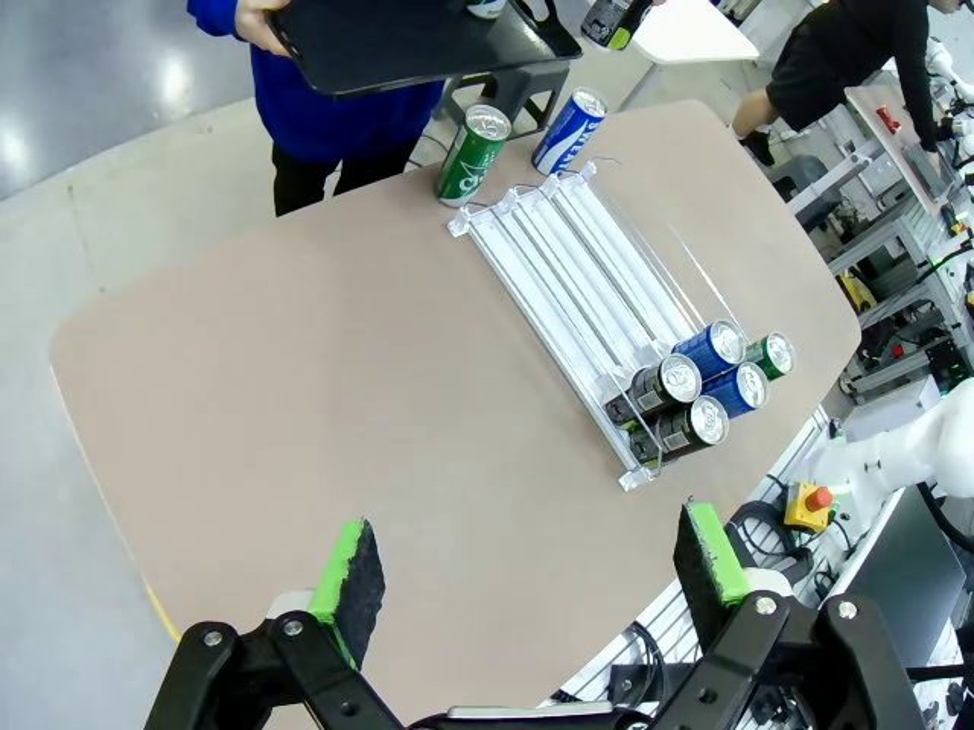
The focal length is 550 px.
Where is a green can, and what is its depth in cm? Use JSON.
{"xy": [484, 130], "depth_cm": 55.2}
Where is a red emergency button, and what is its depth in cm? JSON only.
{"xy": [819, 501], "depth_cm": 79.4}
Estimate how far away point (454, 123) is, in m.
1.92
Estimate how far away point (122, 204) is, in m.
1.37
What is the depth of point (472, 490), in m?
0.55
